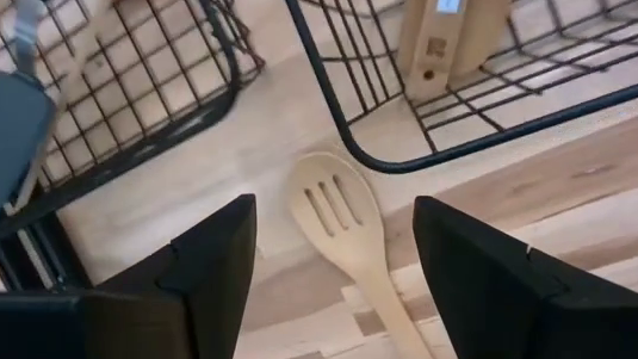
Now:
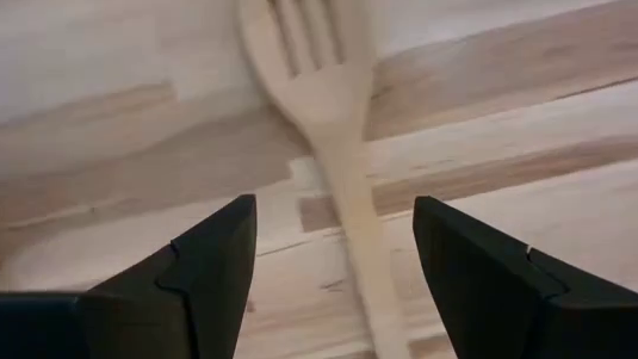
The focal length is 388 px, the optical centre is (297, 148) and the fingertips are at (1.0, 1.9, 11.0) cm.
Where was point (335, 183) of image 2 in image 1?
[375, 301]
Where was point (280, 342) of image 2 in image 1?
out of view
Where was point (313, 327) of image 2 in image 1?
out of view
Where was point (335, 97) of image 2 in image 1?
[361, 244]
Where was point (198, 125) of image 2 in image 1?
[278, 272]
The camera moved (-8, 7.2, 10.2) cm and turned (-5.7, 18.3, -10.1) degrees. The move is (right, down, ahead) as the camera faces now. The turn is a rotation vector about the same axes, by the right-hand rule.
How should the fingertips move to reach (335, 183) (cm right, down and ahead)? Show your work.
Same point in image 1: (375, 301)
Lens distortion: small
Corrected for the turn = (375, 301) rotated by (5.7, -18.3, 10.1) degrees = (226, 258)
Shift in x = 226 - 335 = -109 px
Pixels from centre = 226 - 297 = -71 px
Depth = (focal length · move right - pixels from centre · move ahead) / shift = (388 · (-8) - (-71) · 10.2) / (-109) = (-3104 - (-724.2)) / (-109) = -2379.8 / (-109) = 21.8 cm
Right of the camera = (x - centre x) · depth / focal length = (335 - 297) · 21.8 / 388 = 2.1 cm
Down from the camera = (y - centre y) · depth / focal length = (183 - 148) · 21.8 / 388 = 2.0 cm
From the fingertips = (right, down, depth) - fingertips = (2.1, 2.0, 21.8) - (1.0, 1.9, 11.0) = (1.1, 0.1, 10.8) cm
Between the fingers? no
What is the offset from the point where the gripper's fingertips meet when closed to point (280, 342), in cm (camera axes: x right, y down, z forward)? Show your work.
Same point in image 1: out of view, so can't triangulate
Estimated depth ≈ 24.6 cm
Right of the camera = (x - centre x) · depth / focal length = (280 - 297) · 24.6 / 388 = -1.1 cm
Down from the camera = (y - centre y) · depth / focal length = (342 - 148) · 24.6 / 388 = 12.3 cm
From the fingertips = (right, down, depth) - fingertips = (-1.1, 12.3, 24.6) - (1.0, 1.9, 11.0) = (-2.1, 10.4, 13.6) cm
Between the fingers? no
